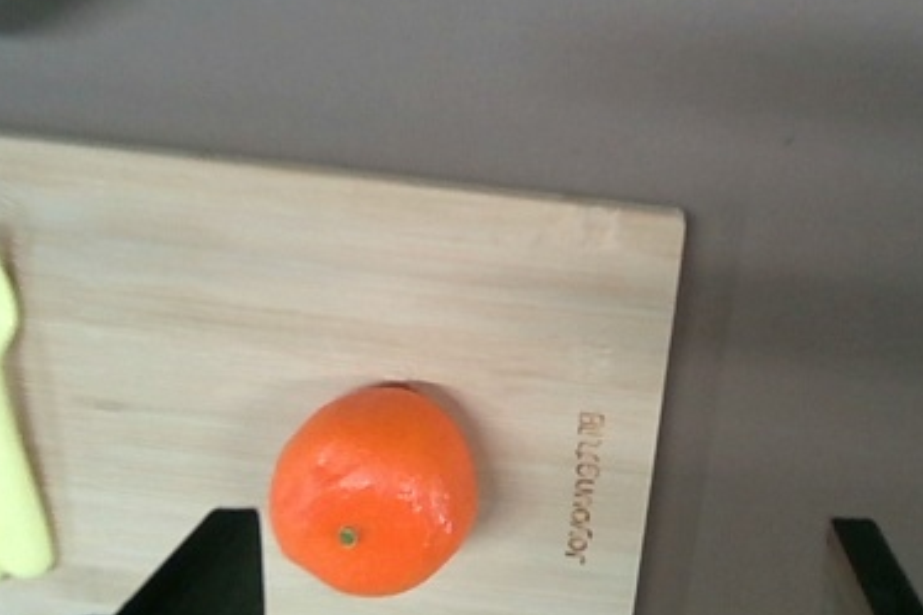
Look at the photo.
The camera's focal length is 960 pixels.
<question>With the camera turning leftward, would whatever is at the centre of the current view leave the shot earlier or later than the wooden cutting board @ column 206, row 297?</question>
<answer>earlier</answer>
<question>Imagine wiping the image blank with a sideways stroke beginning at the right border. Does the wooden cutting board @ column 206, row 297 vanish ahead of the centre point?</question>
<answer>no</answer>
